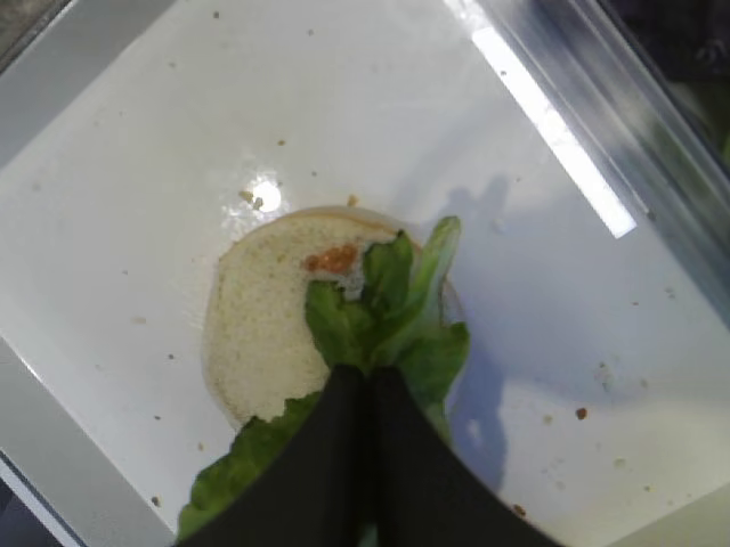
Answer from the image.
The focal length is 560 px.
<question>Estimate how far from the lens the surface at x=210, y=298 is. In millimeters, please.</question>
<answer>186mm</answer>
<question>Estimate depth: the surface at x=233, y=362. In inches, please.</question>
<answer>7.4in</answer>
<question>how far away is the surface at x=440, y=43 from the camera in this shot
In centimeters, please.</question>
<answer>17.0cm</answer>
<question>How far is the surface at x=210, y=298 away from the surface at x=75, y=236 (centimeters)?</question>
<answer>5.5cm</answer>
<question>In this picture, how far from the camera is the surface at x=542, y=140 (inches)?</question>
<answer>6.8in</answer>
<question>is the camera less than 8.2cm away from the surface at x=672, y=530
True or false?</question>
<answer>false</answer>
